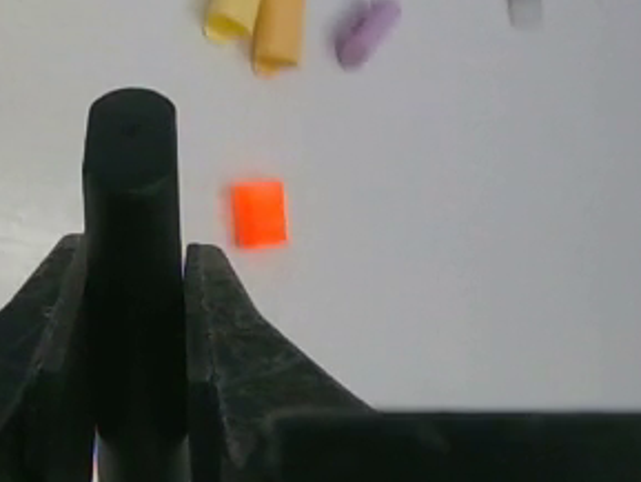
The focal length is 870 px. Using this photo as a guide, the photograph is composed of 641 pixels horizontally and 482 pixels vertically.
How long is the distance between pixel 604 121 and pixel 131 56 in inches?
16.58

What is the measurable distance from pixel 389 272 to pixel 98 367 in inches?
14.57

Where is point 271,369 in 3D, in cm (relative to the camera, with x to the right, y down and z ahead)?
(-0.5, 1.3, 9.1)

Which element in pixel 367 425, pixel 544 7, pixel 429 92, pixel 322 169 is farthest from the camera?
pixel 544 7

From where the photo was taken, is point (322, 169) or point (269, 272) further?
point (322, 169)

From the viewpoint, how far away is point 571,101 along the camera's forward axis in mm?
637

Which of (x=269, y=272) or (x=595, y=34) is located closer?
(x=269, y=272)

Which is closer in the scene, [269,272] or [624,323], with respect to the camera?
[269,272]

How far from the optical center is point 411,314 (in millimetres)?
495

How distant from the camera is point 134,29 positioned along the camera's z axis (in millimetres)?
364

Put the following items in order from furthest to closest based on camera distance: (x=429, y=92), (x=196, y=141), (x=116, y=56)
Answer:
(x=429, y=92)
(x=196, y=141)
(x=116, y=56)

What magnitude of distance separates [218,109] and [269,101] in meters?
0.033

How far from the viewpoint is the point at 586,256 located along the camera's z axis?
0.640 m

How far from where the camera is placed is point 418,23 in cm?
51.2

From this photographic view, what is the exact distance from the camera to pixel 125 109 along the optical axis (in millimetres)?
112

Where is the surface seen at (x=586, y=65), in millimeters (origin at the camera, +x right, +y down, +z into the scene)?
(190, -128, 657)

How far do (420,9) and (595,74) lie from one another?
0.676ft

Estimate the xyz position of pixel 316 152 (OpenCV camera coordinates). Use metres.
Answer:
(-0.003, -0.045, 0.444)

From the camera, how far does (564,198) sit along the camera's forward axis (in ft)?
2.041

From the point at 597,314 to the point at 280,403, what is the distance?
0.598 m

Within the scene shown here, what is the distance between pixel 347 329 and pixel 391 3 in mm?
172

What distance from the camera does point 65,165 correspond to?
13.28 inches

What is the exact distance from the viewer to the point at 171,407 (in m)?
0.130
